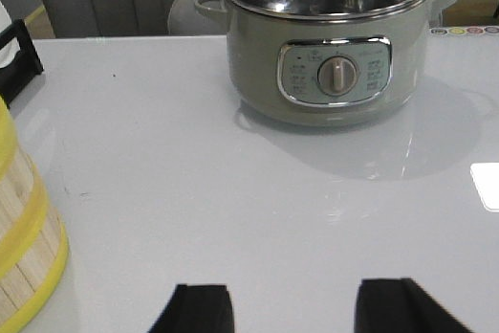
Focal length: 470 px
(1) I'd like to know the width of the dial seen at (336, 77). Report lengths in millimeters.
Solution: About 40 mm, judging by the image.
